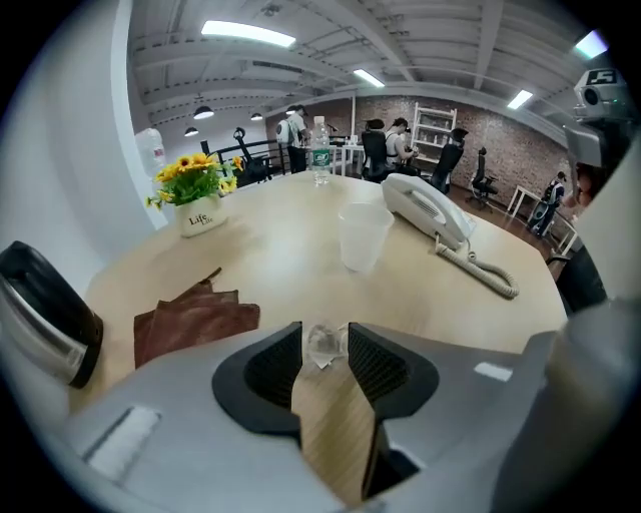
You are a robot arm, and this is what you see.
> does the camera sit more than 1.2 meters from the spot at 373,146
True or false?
True.
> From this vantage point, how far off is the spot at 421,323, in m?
0.142 meters.
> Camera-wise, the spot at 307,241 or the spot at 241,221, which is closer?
The spot at 307,241.
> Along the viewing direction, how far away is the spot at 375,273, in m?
0.200 meters.
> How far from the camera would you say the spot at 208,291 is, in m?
0.173 meters.
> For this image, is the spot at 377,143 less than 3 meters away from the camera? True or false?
True.
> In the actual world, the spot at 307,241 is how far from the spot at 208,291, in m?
0.168 meters.
